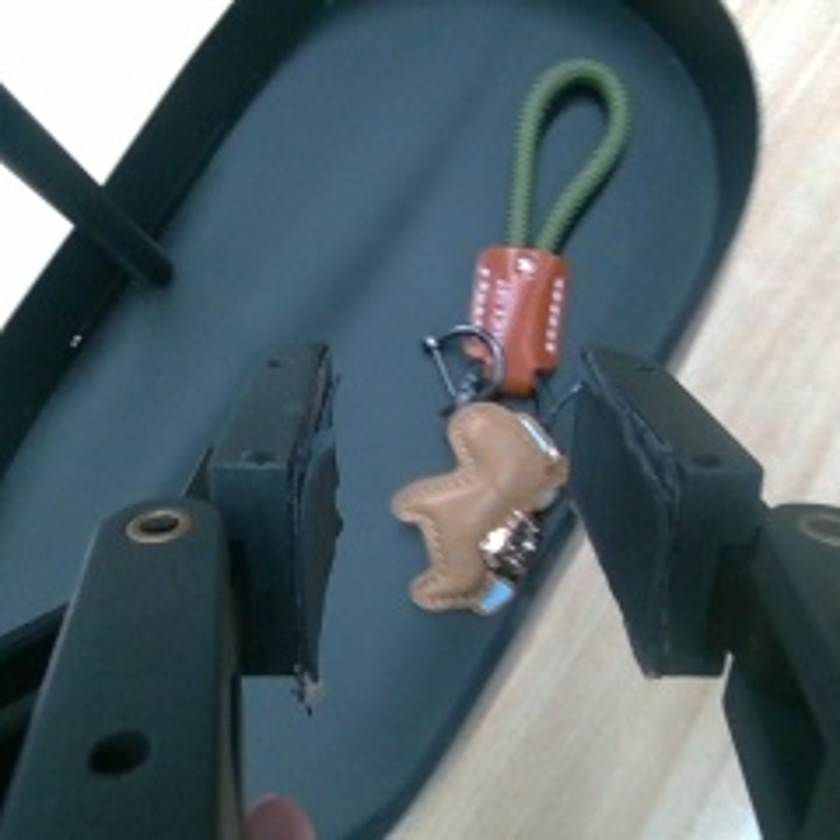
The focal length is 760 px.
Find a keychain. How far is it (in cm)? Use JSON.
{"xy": [470, 505], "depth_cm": 19.9}
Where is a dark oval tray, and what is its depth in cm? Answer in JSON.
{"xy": [309, 176], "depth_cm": 23.5}
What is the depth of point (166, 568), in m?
0.070
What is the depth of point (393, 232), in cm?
22.9
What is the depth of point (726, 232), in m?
0.217
